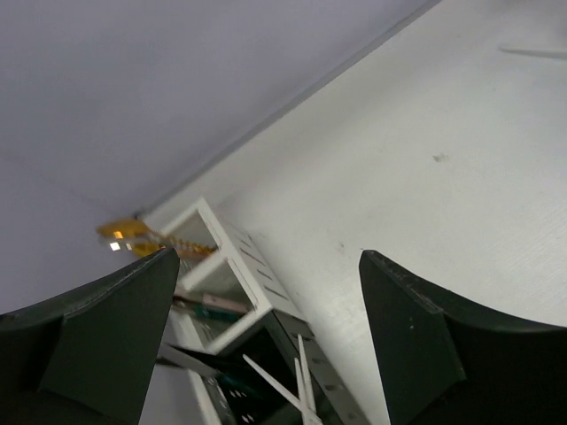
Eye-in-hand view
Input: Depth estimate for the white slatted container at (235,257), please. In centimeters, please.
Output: 41.5 cm
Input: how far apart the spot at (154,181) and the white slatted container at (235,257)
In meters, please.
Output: 0.345 m
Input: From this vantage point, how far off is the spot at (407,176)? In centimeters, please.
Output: 51.6 cm
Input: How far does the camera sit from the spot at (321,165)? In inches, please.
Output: 22.9 in
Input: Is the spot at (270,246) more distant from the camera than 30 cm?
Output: Yes
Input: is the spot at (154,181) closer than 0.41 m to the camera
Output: No
